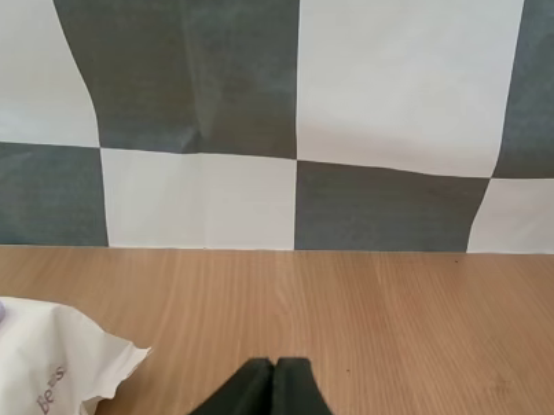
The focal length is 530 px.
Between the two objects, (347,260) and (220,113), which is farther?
(347,260)

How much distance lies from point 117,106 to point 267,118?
0.368 ft

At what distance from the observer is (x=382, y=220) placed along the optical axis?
18.08 inches

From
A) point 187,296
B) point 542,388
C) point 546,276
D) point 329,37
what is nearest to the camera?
point 542,388

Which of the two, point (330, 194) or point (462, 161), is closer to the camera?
point (462, 161)

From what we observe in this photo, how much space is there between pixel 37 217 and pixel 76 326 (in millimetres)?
209

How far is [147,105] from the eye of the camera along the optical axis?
41.5 cm

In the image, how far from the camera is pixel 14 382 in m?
0.228

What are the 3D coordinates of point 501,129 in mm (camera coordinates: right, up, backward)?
(176, 61, -404)

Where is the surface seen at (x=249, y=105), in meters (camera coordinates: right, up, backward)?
(-0.019, 0.076, -0.404)

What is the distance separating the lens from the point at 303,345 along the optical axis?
1.174ft

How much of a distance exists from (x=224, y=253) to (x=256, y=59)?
17.0 cm

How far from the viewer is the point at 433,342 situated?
1.189ft

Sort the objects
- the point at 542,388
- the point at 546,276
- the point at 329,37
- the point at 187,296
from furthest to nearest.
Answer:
the point at 546,276 → the point at 187,296 → the point at 329,37 → the point at 542,388

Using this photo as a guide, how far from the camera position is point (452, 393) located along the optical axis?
318 millimetres

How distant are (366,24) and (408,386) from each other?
244 mm

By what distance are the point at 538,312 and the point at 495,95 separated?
0.173m

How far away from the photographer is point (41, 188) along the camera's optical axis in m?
0.454

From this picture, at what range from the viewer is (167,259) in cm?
45.7

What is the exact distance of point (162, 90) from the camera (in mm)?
404

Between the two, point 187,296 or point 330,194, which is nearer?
point 187,296

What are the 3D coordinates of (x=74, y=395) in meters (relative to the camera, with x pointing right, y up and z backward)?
(-0.095, -0.089, -0.259)

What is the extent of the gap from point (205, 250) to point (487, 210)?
248 millimetres
